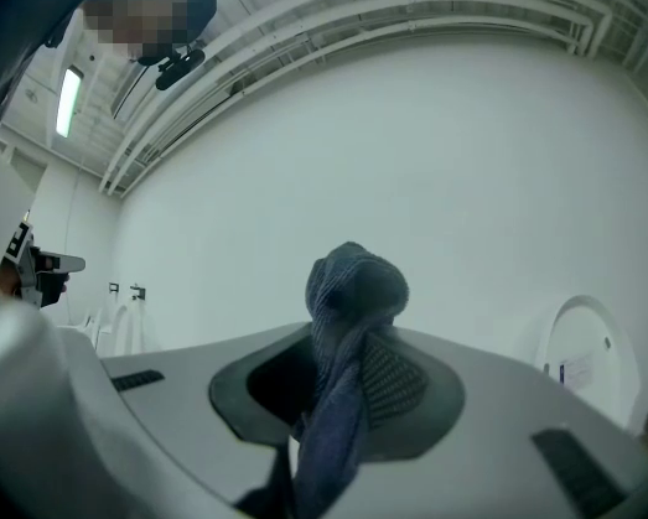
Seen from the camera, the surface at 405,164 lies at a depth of 22.7 in.
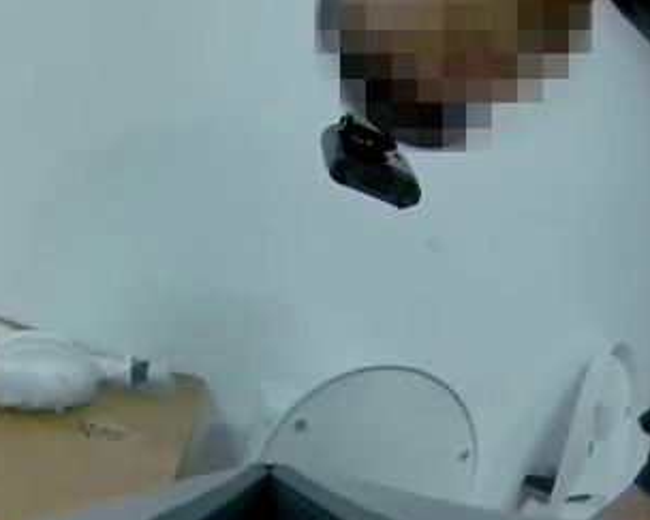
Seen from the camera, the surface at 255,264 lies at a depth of 22.9 in.
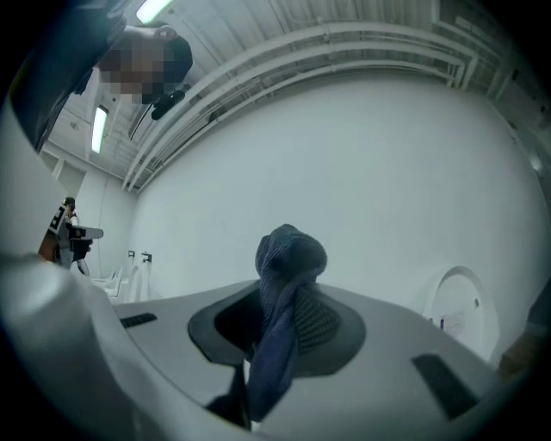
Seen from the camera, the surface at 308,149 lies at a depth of 26.5 in.
